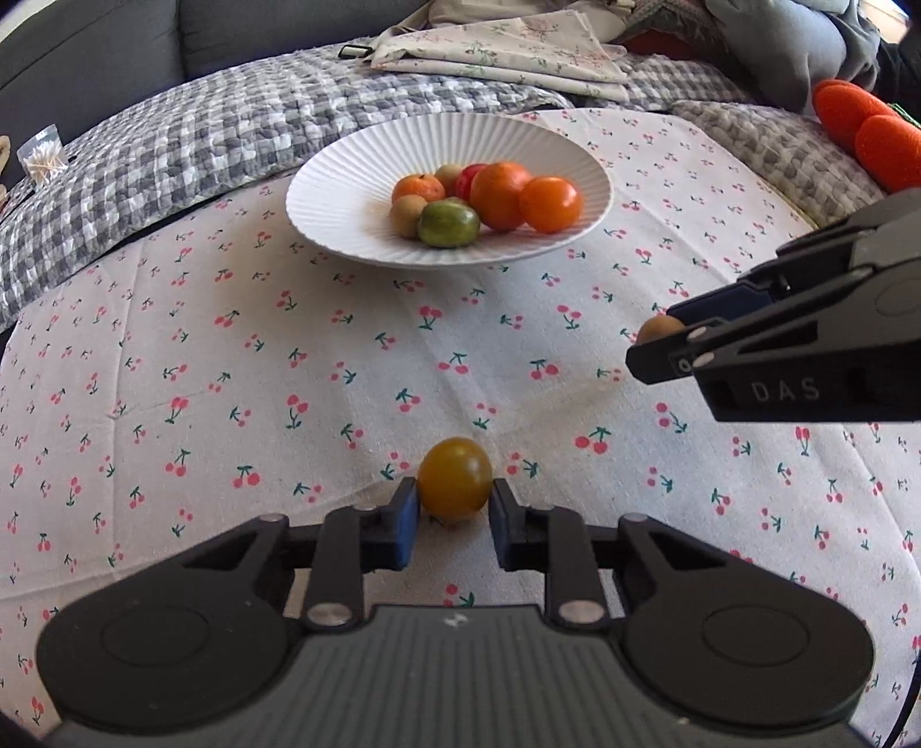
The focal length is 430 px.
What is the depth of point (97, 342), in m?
0.234
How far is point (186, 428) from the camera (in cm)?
19.5
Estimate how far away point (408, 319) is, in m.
0.232
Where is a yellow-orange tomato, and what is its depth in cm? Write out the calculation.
Position in the image: (455, 485)
Endpoints: (443, 440), (466, 518)
Span in pixels = sqrt((466 - 443)^2 + (518 - 440)^2) = 81 px
Physical span: about 2.9 cm
Depth = focal length * physical span / span in pixels = 430 * 2.9 / 81 = 15.4 cm
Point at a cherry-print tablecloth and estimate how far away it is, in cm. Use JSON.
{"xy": [286, 357], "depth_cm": 22.0}
